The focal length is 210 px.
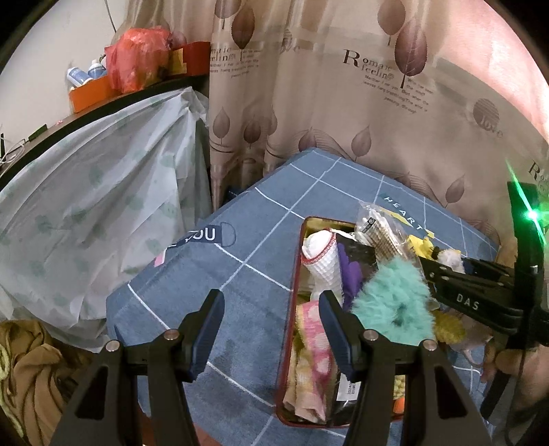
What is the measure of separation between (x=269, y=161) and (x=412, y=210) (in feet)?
1.336

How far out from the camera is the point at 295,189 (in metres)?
0.380

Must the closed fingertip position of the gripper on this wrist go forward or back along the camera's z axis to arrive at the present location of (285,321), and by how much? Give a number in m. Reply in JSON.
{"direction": "forward", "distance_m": 0.086}

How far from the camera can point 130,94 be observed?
38.3cm

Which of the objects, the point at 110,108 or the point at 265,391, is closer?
the point at 265,391

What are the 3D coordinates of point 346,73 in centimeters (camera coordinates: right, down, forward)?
(17.6, -37.9, 36.2)

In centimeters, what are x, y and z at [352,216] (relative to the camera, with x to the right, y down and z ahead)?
(14.3, -3.4, 34.9)

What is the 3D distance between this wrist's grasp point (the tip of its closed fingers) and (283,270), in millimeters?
134

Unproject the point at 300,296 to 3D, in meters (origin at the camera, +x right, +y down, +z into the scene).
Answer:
(0.033, 0.068, 0.227)

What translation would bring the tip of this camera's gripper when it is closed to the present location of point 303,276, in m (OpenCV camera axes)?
(0.035, 0.009, 0.091)

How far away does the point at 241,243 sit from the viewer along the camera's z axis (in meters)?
0.285

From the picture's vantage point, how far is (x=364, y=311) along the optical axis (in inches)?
4.98

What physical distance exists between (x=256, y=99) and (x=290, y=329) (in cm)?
60.3

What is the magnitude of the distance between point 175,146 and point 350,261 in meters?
0.592

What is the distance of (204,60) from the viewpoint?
48.4cm

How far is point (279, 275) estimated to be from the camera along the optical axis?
257mm

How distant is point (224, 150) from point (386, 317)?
587 millimetres

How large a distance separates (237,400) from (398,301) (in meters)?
0.165

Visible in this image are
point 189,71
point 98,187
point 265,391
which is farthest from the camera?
point 189,71

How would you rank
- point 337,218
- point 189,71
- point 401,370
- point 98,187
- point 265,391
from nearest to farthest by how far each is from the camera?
1. point 401,370
2. point 265,391
3. point 337,218
4. point 98,187
5. point 189,71

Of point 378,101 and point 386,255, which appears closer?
point 386,255

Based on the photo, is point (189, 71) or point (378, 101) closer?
point (378, 101)

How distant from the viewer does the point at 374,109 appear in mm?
386

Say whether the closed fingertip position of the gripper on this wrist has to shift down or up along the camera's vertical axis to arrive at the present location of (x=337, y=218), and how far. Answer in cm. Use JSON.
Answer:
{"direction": "up", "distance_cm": 6.4}

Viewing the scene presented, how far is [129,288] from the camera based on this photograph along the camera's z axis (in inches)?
8.55

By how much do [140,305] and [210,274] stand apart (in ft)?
0.320

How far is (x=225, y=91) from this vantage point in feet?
1.430
